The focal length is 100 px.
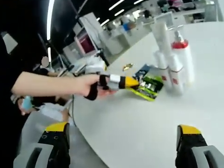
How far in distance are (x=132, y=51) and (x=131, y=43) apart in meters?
2.414

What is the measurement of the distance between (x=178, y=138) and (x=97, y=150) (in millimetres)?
225

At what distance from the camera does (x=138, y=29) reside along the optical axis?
244.3cm

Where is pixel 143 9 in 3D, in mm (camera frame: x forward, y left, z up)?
(3102, -1243, 3123)

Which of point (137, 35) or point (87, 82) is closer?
point (87, 82)

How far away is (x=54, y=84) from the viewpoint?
10.08 inches

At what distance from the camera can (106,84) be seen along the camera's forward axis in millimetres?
319

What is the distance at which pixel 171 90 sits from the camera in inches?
9.12

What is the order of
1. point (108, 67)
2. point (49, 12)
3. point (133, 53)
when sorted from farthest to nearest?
1. point (49, 12)
2. point (108, 67)
3. point (133, 53)

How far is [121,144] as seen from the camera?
21.0 centimetres

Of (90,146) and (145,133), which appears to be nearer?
(145,133)

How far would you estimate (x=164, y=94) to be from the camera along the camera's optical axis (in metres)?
0.252

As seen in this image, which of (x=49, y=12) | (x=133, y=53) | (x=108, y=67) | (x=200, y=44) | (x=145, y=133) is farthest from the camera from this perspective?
(x=49, y=12)

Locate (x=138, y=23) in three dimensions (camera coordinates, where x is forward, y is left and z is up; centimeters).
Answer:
(251.0, -76.2, 182.3)

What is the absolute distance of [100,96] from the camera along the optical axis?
0.332 meters

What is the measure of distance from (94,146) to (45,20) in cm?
373.1

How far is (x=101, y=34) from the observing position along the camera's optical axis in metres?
3.557

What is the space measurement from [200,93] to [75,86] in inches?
13.72

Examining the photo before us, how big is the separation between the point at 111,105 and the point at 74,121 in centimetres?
19.5

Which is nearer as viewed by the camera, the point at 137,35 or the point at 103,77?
the point at 103,77

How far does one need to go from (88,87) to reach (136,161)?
0.248 m

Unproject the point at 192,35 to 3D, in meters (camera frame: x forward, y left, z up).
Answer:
(0.411, -0.507, 0.310)

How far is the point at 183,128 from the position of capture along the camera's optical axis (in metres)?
0.076
